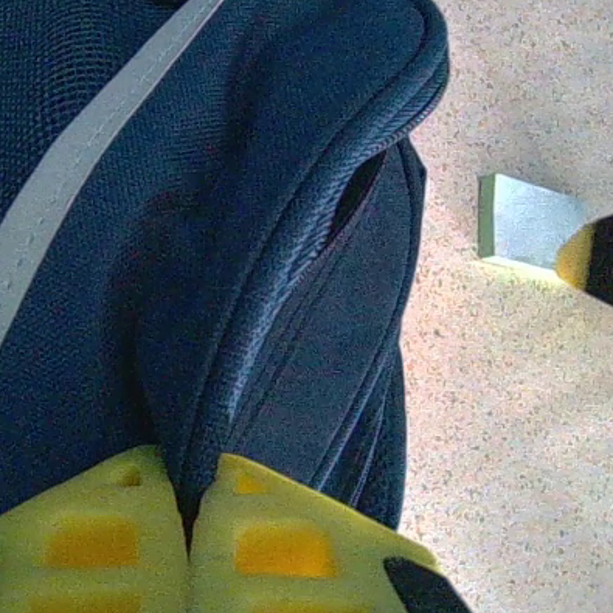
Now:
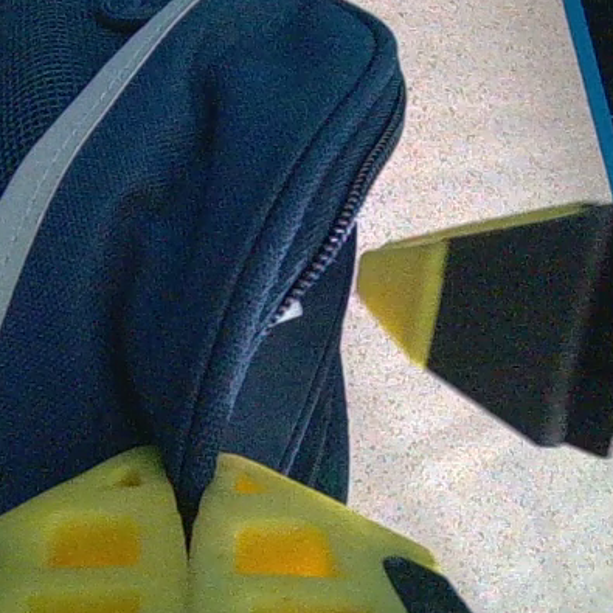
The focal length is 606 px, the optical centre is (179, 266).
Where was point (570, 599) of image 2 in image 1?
out of view
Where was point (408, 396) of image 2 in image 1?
[527, 358]
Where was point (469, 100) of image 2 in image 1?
[585, 30]
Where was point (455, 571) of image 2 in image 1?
[587, 543]
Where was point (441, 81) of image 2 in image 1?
[551, 12]
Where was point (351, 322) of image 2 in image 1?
[457, 284]
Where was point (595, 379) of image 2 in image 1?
moved
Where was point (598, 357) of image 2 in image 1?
out of view
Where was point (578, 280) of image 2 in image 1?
moved
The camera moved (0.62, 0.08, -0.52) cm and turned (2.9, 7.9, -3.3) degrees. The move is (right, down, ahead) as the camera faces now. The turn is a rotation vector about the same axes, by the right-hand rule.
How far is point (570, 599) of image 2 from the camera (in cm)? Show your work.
Same point in image 1: out of view, so can't triangulate
Estimated depth ≈ 43.8 cm
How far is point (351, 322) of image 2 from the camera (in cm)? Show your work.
Same point in image 1: (457, 284)
Lens distortion: small
With the camera's turn undone = (457, 284) rotated by (-2.9, -7.9, 3.3) degrees = (360, 326)
Parallax in x = 360 - 351 = 9 px, too small to triangulate
Estimated depth ≈ 37.2 cm
